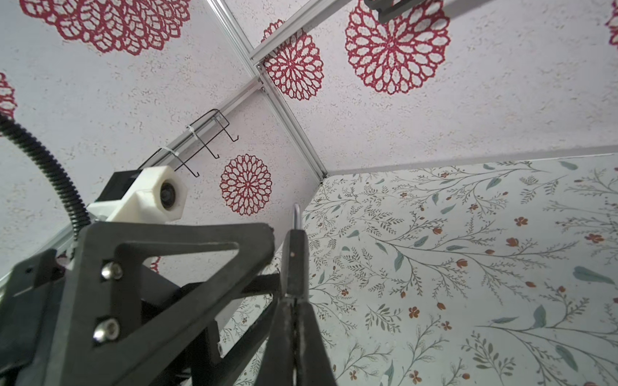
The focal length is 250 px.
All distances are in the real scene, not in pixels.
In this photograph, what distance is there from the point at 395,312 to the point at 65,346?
41.8cm

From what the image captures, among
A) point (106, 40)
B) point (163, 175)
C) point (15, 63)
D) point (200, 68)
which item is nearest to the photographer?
point (163, 175)

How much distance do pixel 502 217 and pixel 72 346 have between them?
0.523 meters

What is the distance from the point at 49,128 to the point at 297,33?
0.556m

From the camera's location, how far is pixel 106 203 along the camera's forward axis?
0.150 metres

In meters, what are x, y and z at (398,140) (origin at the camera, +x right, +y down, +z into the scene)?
(0.232, -0.131, 0.652)

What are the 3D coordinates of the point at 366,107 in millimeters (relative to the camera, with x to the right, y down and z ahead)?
(148, -209, 636)

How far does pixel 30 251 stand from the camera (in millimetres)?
424

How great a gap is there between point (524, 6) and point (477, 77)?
11.3 cm

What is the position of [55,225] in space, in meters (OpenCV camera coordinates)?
(-0.482, 0.058, 0.444)

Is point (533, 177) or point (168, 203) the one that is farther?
point (533, 177)

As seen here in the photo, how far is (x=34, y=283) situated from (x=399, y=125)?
2.144 ft

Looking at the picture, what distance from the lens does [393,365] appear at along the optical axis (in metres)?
0.361

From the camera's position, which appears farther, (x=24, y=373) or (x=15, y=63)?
(x=15, y=63)

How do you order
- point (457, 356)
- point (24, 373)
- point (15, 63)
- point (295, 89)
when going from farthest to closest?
point (295, 89)
point (15, 63)
point (457, 356)
point (24, 373)

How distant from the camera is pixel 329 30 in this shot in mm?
551

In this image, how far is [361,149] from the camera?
74.1 centimetres

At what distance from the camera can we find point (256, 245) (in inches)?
4.20

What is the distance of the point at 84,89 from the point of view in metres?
0.464

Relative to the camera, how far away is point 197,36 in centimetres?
61.4

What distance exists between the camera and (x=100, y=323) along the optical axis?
0.274 ft

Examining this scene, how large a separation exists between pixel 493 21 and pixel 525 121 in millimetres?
187

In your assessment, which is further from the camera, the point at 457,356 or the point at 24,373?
the point at 457,356
